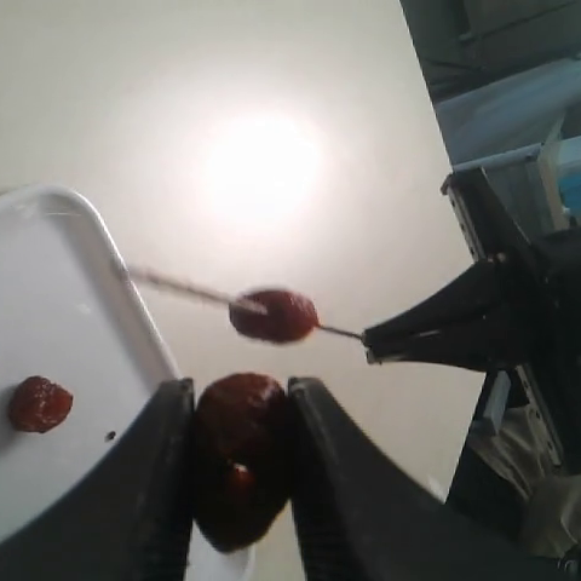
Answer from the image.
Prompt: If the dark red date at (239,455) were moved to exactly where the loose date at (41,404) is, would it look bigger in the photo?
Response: no

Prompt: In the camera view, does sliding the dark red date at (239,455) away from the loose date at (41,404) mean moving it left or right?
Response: right

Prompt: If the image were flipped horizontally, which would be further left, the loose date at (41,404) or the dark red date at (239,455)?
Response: the dark red date

